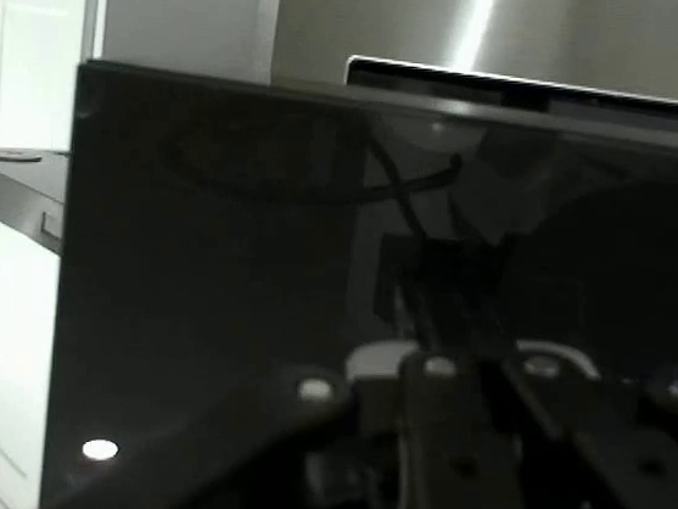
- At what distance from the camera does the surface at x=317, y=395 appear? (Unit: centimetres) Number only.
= 11.9
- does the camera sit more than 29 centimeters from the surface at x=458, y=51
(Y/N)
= Y
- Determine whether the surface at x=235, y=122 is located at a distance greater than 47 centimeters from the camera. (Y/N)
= N
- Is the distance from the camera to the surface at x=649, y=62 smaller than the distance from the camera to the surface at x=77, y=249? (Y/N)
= N
